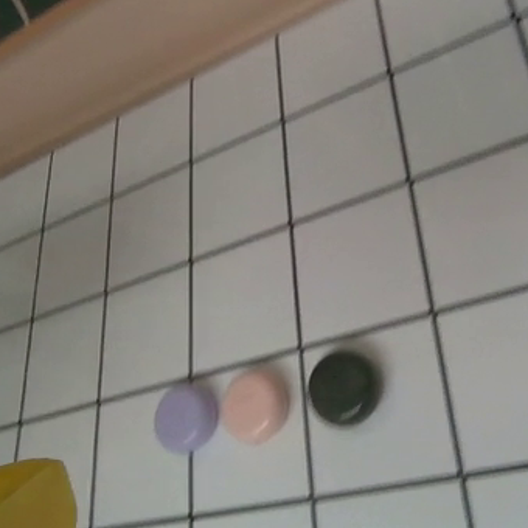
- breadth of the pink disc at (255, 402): 4.9 centimetres
